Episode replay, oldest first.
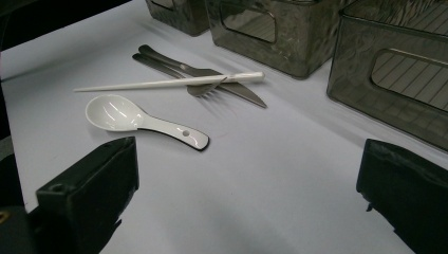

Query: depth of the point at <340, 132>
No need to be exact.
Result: 183mm
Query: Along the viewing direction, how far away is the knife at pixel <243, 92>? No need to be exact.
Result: 235mm
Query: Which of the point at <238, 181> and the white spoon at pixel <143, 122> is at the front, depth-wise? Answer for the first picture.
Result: the point at <238, 181>
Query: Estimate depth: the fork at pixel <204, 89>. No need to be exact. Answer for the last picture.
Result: 251mm
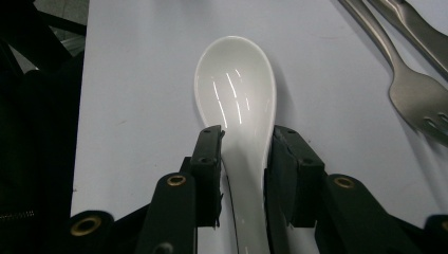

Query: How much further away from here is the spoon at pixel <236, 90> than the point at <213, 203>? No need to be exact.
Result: 36mm
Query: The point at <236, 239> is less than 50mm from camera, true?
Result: no
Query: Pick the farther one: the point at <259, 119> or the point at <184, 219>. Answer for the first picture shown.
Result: the point at <259, 119>
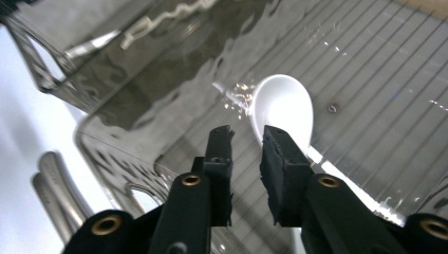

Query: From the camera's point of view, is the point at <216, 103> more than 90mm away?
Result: yes
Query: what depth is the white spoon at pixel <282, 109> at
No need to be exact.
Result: 157mm
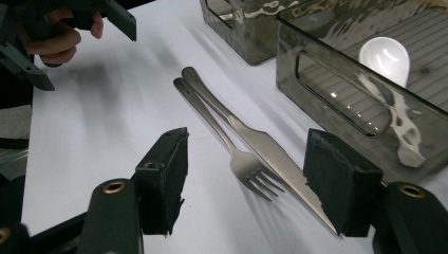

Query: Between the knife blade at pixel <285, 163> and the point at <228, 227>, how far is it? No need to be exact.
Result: 66mm
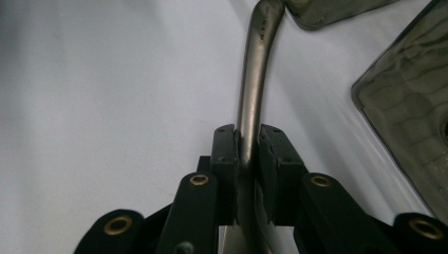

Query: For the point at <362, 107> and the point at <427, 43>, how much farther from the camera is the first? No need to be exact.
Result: 38mm
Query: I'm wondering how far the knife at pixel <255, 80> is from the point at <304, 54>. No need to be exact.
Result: 39mm
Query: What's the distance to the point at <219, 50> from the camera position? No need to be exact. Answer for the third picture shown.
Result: 158mm
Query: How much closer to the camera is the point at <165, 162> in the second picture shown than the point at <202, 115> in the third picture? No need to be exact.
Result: 71mm
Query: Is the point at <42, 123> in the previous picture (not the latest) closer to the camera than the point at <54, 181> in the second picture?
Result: no
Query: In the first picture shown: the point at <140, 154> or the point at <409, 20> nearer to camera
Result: the point at <140, 154>
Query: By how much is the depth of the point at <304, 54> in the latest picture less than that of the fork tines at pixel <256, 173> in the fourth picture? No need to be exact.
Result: 53mm
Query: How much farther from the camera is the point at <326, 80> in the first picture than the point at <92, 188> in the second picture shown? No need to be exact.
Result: 104mm
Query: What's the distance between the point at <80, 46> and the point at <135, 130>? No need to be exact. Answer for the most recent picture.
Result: 67mm
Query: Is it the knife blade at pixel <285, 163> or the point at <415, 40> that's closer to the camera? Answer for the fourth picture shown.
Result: the knife blade at pixel <285, 163>
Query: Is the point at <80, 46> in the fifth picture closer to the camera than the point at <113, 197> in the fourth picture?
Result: no
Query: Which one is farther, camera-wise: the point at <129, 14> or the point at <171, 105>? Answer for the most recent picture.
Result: the point at <129, 14>
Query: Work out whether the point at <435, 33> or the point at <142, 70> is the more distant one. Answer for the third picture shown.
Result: the point at <435, 33>
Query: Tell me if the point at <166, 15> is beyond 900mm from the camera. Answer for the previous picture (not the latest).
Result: no
